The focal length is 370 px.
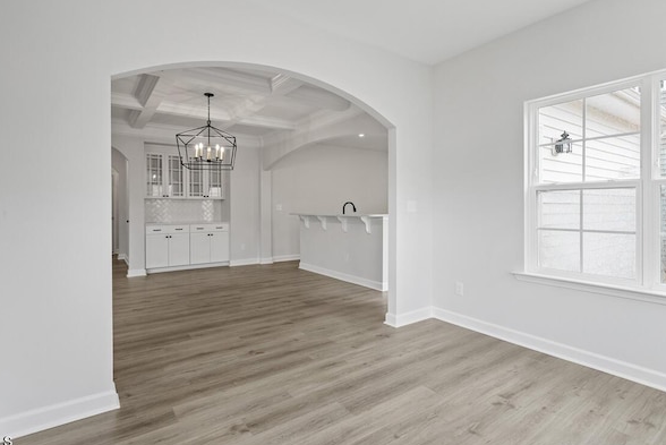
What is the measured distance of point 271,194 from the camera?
8.26m

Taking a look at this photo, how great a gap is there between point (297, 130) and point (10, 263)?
5322 mm

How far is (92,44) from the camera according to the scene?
2198 mm

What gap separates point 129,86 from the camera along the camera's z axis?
4.81 meters

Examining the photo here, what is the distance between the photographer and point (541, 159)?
3.18 metres

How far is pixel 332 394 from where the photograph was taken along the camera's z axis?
2.41 metres

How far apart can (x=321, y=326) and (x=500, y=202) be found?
2.13 metres

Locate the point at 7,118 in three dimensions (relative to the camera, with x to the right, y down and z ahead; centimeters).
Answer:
(-173, -56, 197)

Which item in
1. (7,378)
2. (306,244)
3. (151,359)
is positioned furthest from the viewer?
(306,244)

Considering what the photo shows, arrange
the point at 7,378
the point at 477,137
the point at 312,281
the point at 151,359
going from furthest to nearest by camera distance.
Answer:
1. the point at 312,281
2. the point at 477,137
3. the point at 151,359
4. the point at 7,378

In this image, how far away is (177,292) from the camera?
539cm

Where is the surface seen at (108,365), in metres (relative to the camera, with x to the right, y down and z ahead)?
(-1.38, 0.87, 2.27)

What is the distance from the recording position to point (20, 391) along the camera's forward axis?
79.5 inches

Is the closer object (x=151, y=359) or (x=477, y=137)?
(x=151, y=359)

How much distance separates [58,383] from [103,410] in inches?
11.9

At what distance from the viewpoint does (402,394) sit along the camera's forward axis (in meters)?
2.41

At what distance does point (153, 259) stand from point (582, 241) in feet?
22.3

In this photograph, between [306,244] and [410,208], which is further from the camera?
[306,244]

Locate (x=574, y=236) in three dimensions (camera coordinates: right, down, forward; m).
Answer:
(1.97, 0.11, 2.97)

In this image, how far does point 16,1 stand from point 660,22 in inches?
154

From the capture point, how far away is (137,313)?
435cm

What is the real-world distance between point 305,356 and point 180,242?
203 inches
